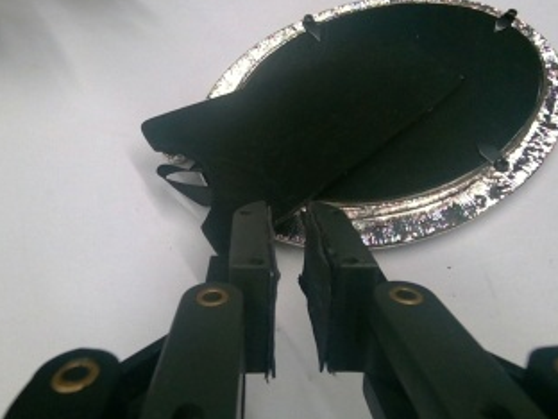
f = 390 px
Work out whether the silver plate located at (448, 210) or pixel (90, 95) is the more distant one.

Pixel (90, 95)

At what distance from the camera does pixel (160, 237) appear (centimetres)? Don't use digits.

Fifteen centimetres

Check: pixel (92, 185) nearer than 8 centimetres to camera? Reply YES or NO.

NO

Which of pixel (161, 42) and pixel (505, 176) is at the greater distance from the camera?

Pixel (161, 42)

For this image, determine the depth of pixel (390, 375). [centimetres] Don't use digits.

Seven centimetres

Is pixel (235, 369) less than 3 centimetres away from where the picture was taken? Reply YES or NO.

NO

